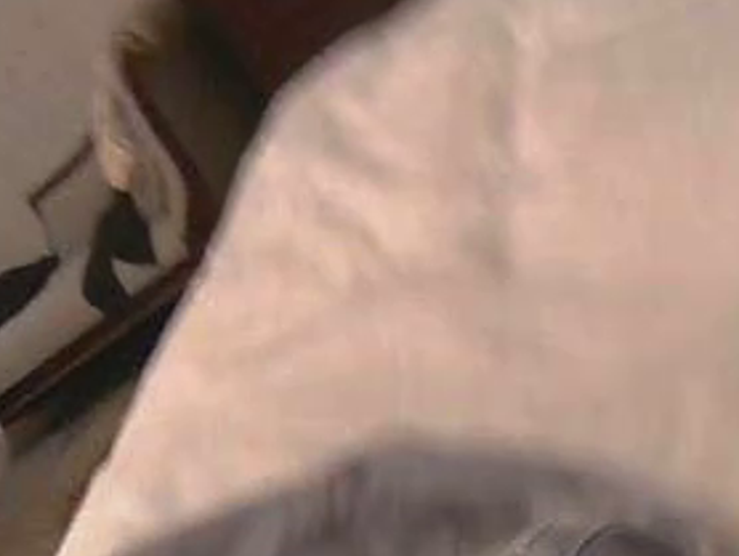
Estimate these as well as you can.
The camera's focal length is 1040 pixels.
Q: distance camera the spot at pixel [19, 262]
Round it.
A: 4.4 meters
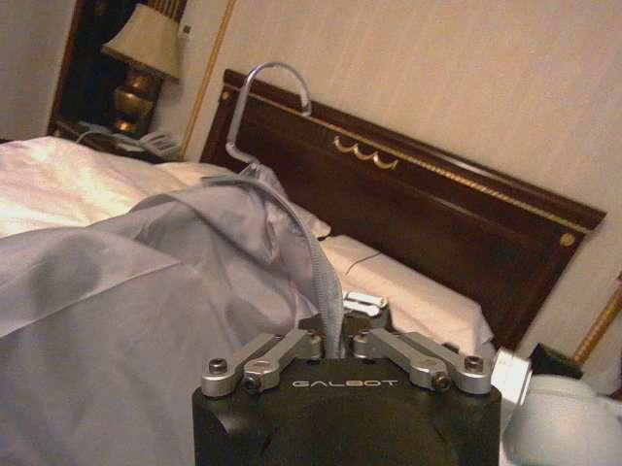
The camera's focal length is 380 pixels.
Q: distance camera the spot at pixel [461, 191]
Round it.
A: 1.6 meters
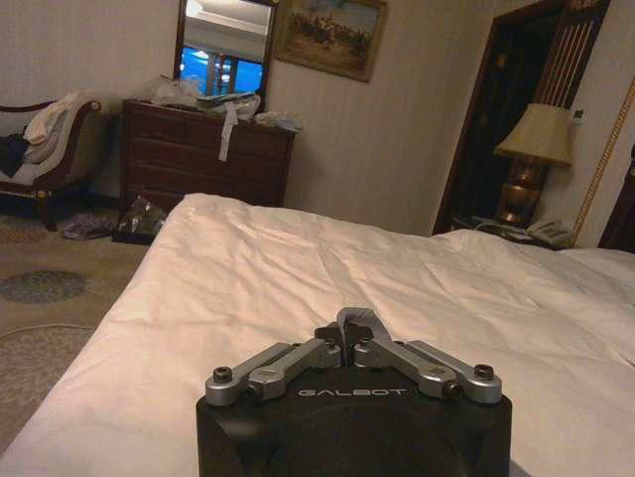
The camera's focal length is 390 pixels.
Q: distance camera the spot at pixel [334, 91]
Round it.
A: 3.3 meters
